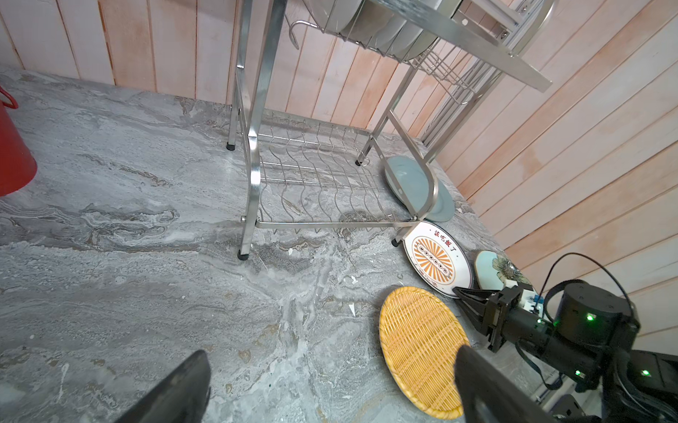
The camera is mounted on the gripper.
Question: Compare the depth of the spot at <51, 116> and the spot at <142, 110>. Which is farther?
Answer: the spot at <142, 110>

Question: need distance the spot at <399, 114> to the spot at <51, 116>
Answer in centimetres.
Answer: around 81.0 centimeters

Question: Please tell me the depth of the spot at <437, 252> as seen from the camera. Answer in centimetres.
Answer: around 56.4 centimeters

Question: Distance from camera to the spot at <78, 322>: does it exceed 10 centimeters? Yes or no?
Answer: yes

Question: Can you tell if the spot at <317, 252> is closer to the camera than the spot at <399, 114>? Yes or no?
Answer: yes

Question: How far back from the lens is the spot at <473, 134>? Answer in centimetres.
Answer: around 84.0 centimeters

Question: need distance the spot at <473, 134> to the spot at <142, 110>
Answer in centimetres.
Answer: around 89.8 centimeters

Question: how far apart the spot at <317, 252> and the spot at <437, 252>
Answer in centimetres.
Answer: around 29.5 centimeters

